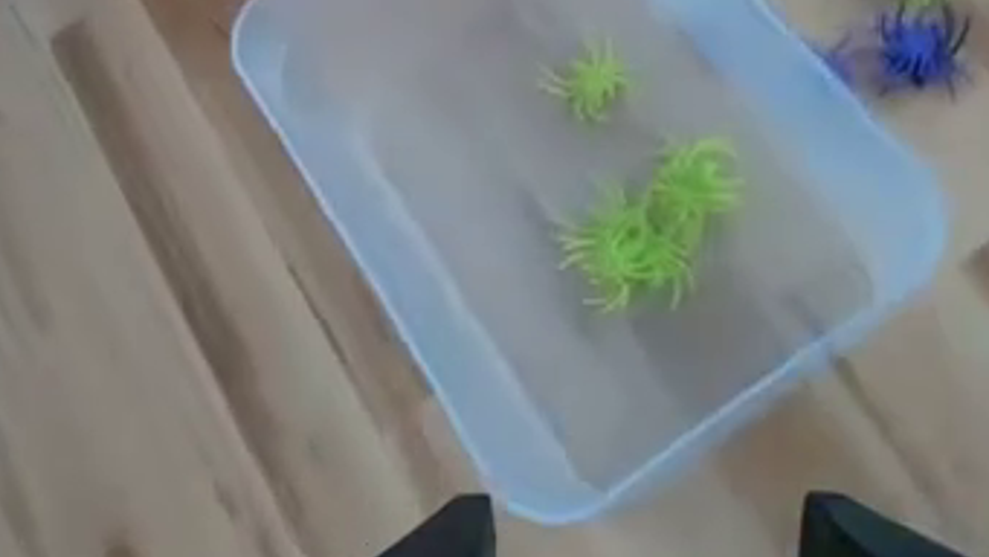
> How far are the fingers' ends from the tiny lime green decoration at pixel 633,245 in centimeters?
Around 20.0 cm, I'd say.
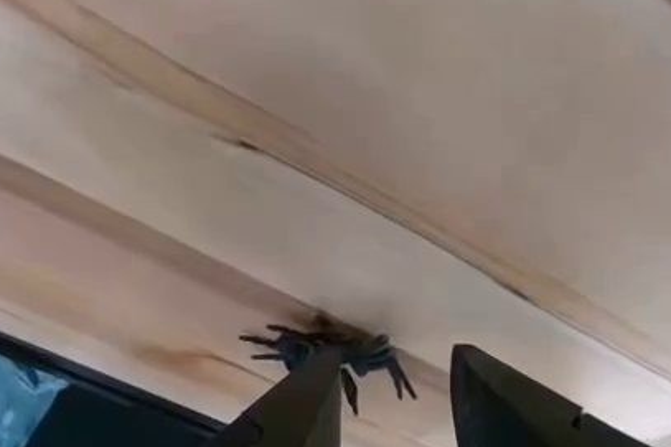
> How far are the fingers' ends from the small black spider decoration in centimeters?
Around 2.2 cm, I'd say.
